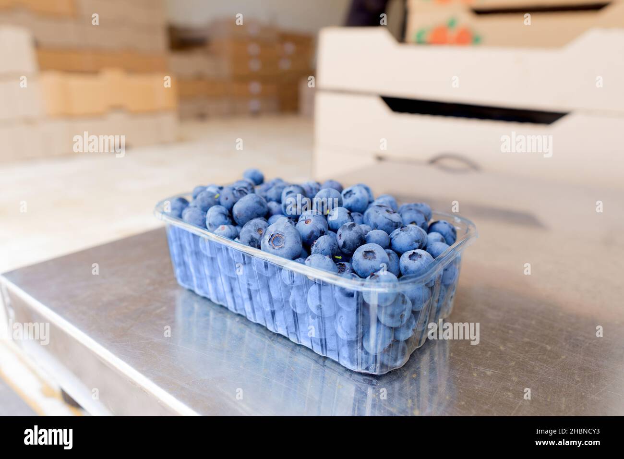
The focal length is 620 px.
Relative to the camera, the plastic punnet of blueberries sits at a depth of 30 cm.
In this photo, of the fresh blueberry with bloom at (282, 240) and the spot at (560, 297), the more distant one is the spot at (560, 297).
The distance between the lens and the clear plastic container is 29 cm.
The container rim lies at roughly 28 cm from the camera.
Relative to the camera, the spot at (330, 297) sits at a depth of 29 cm.
